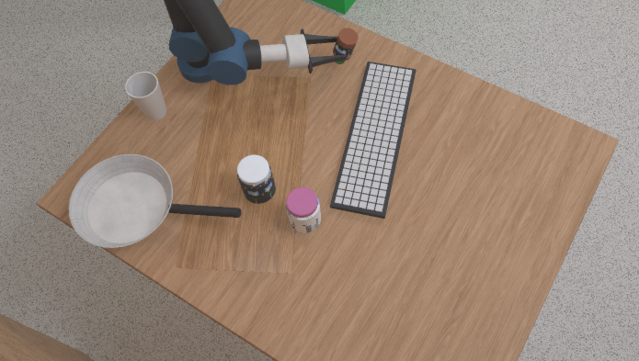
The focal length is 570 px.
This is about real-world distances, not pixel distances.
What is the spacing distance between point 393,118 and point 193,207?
1.736ft

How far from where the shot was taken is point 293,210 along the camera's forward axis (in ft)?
3.991

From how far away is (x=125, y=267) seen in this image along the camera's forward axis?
202.4 cm

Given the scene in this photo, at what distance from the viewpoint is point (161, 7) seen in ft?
8.546

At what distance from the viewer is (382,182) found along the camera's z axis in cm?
133.2

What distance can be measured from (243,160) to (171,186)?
0.622 ft

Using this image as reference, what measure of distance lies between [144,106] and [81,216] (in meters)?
0.302

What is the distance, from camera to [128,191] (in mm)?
1367

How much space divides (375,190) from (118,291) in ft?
3.694

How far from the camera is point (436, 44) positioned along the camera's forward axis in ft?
7.961

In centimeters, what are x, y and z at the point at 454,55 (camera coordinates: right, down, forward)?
(57.1, -52.8, 239.4)

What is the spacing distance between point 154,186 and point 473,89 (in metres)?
0.837

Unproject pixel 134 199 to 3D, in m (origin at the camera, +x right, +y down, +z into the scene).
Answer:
(-0.439, 0.046, 1.356)

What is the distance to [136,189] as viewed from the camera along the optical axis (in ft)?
4.490

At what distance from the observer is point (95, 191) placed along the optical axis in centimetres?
137.0

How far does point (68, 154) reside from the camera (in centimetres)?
225.9

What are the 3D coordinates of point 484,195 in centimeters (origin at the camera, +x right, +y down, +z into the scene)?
(38.7, 3.4, 131.9)
